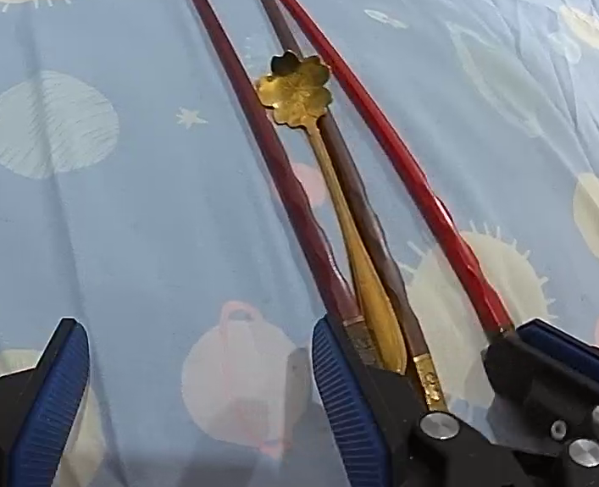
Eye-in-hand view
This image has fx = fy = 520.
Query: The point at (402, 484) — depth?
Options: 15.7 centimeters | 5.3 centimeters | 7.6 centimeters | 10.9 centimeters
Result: 7.6 centimeters
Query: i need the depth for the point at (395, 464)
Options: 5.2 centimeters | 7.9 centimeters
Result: 7.9 centimeters
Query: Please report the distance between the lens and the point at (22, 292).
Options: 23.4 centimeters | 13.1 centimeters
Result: 13.1 centimeters
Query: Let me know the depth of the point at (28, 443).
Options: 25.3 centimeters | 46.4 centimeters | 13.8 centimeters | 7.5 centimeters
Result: 7.5 centimeters
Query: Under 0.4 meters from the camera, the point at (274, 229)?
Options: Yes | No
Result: Yes
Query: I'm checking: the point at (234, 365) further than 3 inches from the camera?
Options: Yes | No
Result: Yes
